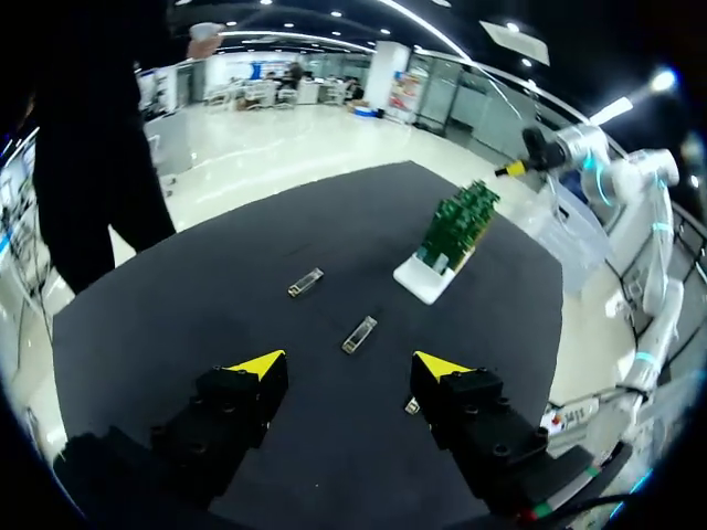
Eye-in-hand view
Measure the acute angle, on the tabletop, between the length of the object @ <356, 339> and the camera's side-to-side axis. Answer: 53 degrees
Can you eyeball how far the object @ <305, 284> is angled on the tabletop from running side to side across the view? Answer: 51 degrees
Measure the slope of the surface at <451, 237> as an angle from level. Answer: 90 degrees
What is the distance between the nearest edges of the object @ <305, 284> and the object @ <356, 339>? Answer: 9 cm
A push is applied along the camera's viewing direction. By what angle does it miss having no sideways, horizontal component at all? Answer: 45 degrees
